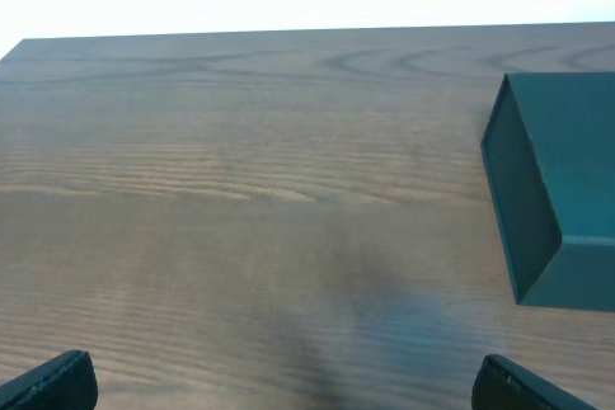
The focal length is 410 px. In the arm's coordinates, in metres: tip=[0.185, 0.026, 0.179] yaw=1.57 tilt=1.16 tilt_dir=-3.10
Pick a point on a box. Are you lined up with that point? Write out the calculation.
Box: at (585, 140)
Spot straight below the gripper: below the image
Error right in the image ≈ 0.209 m
Error up in the image ≈ 0.203 m
Image right, in the arm's axes = (cos(yaw), sin(yaw)) = (cos(1.57), sin(1.57)) = (0.001, 1.000)
Image up, in the arm's axes = (-sin(yaw), cos(yaw)) = (-1.000, 0.001)
Move = error right × image right + error up × image up = 0.209 × (0.001, 1.000) + 0.203 × (-1.000, 0.001) = (-0.203, 0.209) m
Target = tip + move = (0.185, 0.026) + (-0.203, 0.209) = (-0.018, 0.235) m
Distance to move = √((-0.203)² + 0.209²) = 0.291 m
Lined up (within 0.02 m)? 0.291 ≥ 0.02, so no
